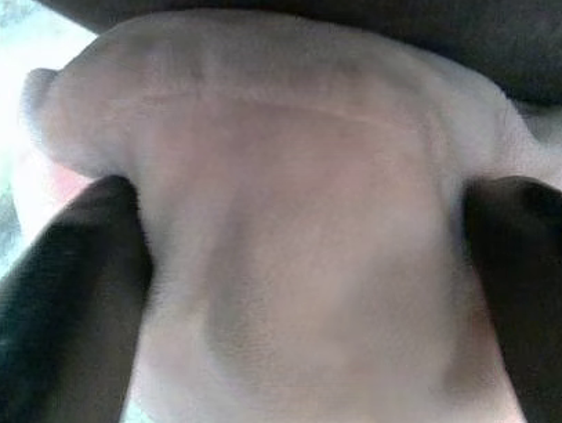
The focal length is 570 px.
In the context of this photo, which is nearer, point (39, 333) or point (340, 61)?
point (39, 333)

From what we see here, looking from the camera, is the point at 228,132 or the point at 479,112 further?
the point at 479,112

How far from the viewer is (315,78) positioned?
0.268ft

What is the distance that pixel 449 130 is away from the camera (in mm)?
91

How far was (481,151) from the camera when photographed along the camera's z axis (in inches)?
3.90

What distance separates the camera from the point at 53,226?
0.242 feet

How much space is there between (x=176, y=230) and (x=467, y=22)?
2.25 inches

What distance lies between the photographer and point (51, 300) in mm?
64

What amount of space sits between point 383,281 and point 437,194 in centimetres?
1.6

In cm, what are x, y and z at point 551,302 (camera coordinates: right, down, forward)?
(3.5, 1.2, 7.3)

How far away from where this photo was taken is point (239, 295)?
82 mm

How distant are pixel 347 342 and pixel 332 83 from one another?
39 mm

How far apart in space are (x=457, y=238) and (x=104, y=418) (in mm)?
58

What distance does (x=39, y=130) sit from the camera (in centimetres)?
9.5

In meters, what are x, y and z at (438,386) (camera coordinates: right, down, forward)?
(0.026, 0.028, 0.094)

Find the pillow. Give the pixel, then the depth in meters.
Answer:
[287,250], 0.080 meters

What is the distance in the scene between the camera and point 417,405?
0.095m

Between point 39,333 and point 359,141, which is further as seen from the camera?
point 359,141
